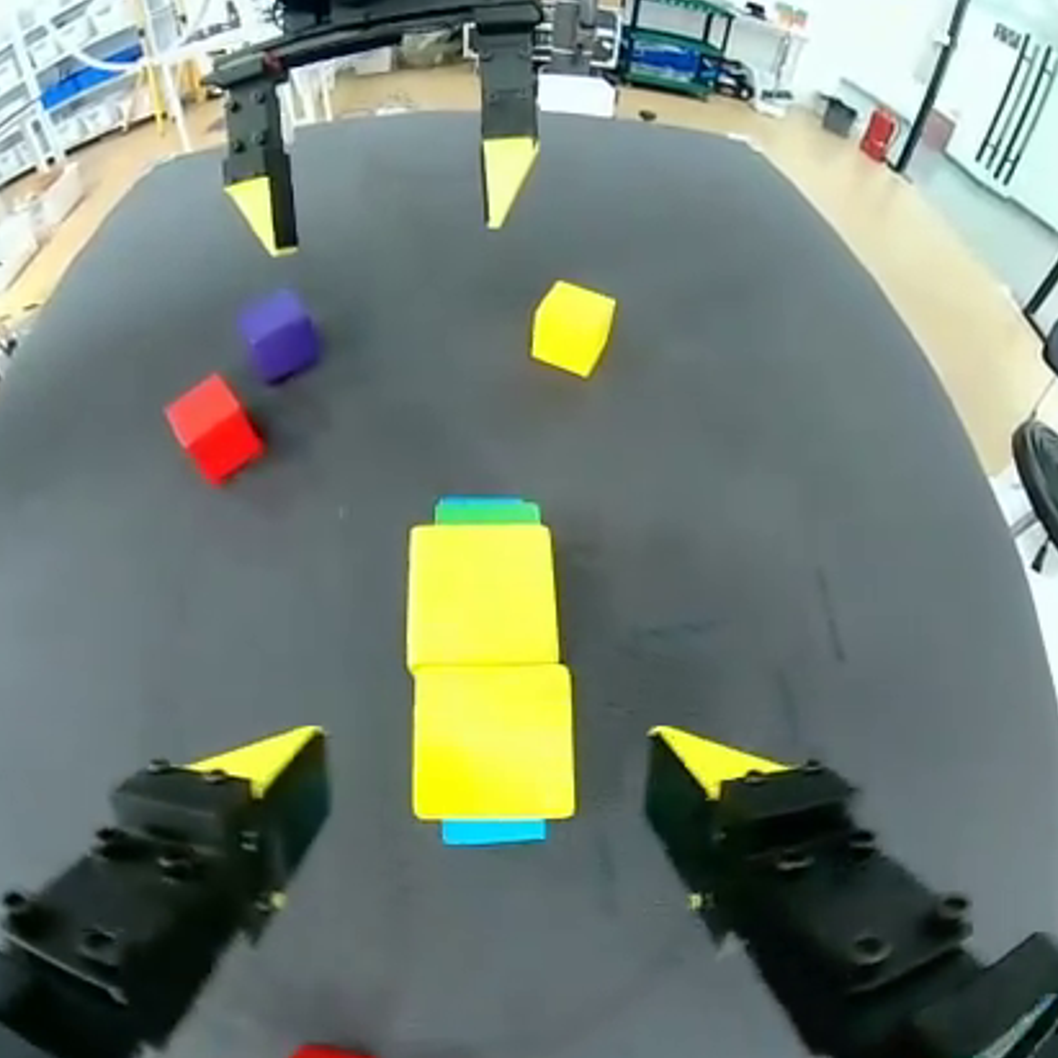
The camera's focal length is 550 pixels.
<question>Claim one: the purple cube located at column 279, row 330 sits left of the yellow cube located at column 492, row 727. Claim two: the purple cube located at column 279, row 330 sits right of the yellow cube located at column 492, row 727. Which claim is true, the second claim or the first claim?</question>
<answer>the first claim</answer>
<question>If you number the objects in this photo along a horizontal line so that the purple cube located at column 279, row 330 gets a larger number than the yellow cube located at column 492, row 727, do you start counting from the left or right?</question>
<answer>right</answer>
<question>Would it be accurate to say the purple cube located at column 279, row 330 is farther from the camera than the yellow cube located at column 492, row 727?</question>
<answer>yes</answer>
<question>Would the purple cube located at column 279, row 330 need a longer hook than the yellow cube located at column 492, row 727 to pull it in to the camera?</question>
<answer>yes</answer>
<question>For a loop over y counting down from height-1 in top-left-origin pixel coordinates, which is reached first, the red cube located at column 212, row 426 or the yellow cube located at column 492, row 727?</question>
<answer>the yellow cube</answer>
